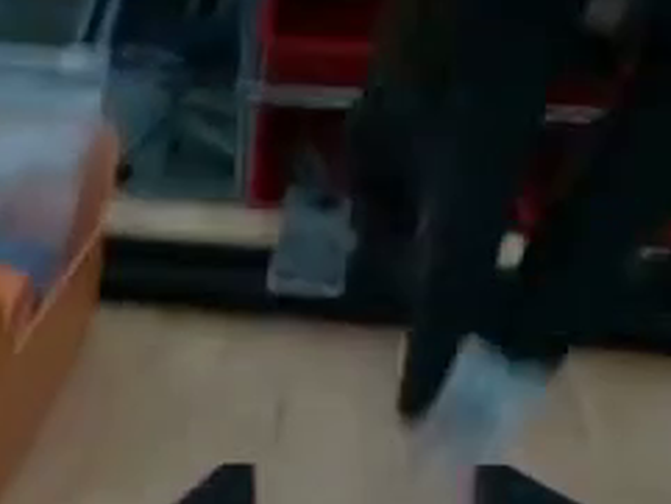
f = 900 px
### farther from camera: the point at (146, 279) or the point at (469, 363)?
The point at (146, 279).

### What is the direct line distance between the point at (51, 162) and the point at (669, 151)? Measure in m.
About 0.439 meters.

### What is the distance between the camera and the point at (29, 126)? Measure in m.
About 0.531 meters.

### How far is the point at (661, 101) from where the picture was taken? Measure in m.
About 0.147 meters.

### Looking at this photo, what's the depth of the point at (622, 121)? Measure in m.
About 0.151 meters.

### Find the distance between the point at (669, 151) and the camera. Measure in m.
About 0.149 meters.

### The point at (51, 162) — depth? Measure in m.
About 0.528 meters.

